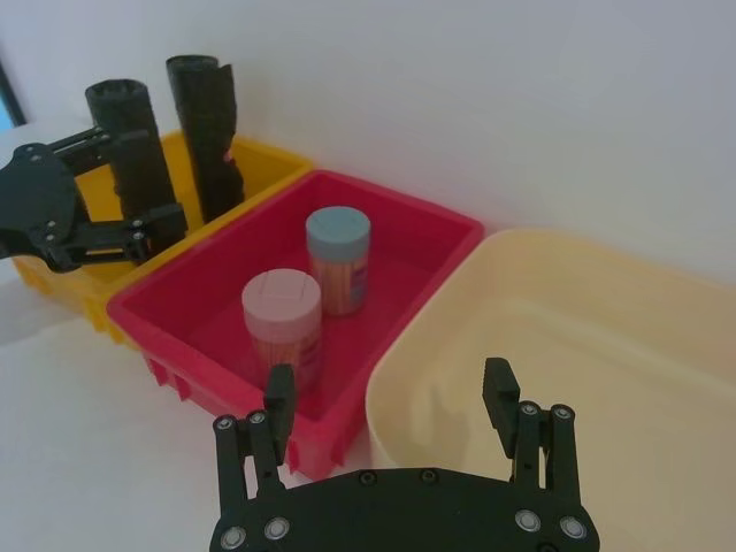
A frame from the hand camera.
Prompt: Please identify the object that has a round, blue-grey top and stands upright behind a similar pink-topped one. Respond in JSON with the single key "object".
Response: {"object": "lidded container"}

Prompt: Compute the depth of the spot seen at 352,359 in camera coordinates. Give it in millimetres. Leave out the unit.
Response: 352

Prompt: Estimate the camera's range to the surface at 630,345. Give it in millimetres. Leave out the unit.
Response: 356

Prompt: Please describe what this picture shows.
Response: Black robotic grippers are seen near a row of yellow, red and cream plastic bins against a pale wall, with two dark cylindrical objects in the yellow bin, two lidded containers in the red one, and nothing visible in the cream one.

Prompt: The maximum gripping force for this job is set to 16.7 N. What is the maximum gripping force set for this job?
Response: The maximum gripping force is set to 16.7 N.

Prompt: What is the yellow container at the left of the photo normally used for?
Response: Holding or storing items

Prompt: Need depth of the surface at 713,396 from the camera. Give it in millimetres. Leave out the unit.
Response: 314

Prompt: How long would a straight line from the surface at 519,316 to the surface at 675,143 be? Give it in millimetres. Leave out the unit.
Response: 171

